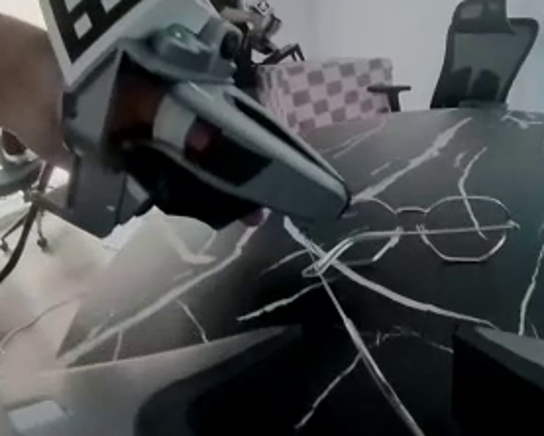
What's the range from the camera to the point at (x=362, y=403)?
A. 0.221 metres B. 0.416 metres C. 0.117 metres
C. 0.117 metres
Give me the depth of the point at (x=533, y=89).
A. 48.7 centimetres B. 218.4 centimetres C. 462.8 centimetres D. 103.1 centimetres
D. 103.1 centimetres
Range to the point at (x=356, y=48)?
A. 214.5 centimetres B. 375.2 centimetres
A. 214.5 centimetres
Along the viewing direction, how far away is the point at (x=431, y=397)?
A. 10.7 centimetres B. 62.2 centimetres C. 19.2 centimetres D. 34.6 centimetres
A. 10.7 centimetres
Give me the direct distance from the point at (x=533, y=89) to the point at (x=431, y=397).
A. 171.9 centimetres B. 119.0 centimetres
A. 171.9 centimetres
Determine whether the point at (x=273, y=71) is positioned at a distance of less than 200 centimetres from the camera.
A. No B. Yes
B. Yes
